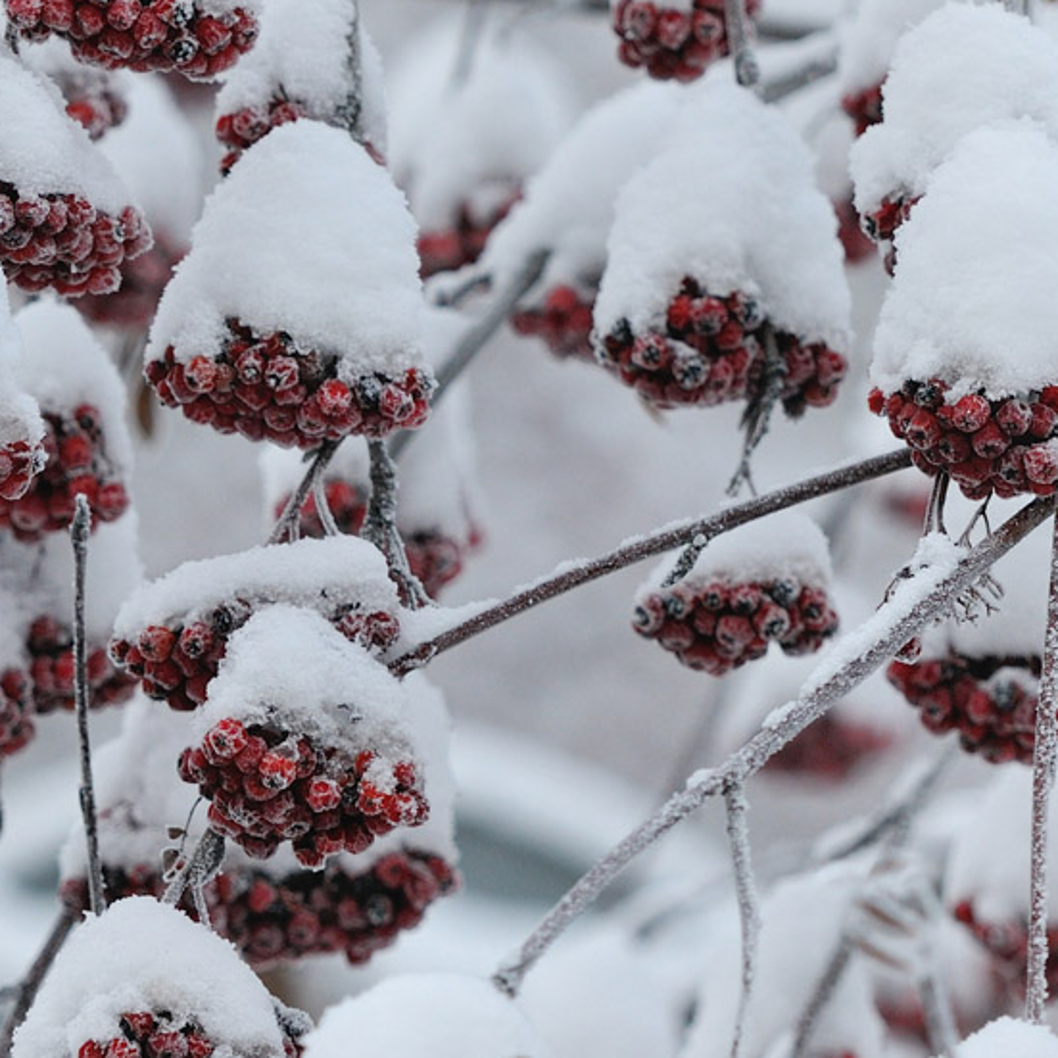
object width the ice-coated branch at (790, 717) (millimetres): 7
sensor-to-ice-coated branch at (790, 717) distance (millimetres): 666
